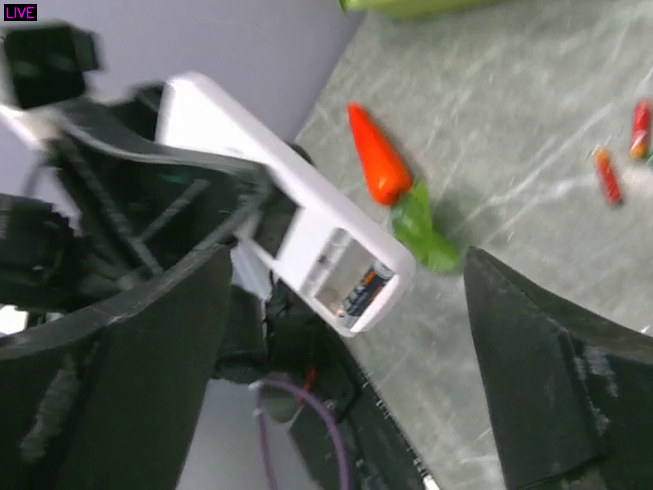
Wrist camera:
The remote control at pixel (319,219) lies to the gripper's left.
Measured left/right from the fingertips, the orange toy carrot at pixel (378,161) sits 20 mm right.
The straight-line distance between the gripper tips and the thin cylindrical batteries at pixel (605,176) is 284 mm.
